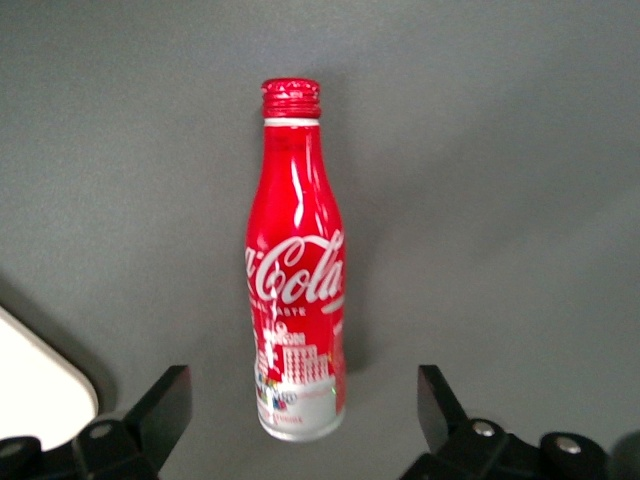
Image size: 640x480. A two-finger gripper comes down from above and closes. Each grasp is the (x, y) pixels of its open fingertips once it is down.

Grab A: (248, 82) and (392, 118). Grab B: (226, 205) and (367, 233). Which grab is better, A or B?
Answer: B

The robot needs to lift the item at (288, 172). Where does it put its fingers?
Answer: [[227, 267], [361, 260]]

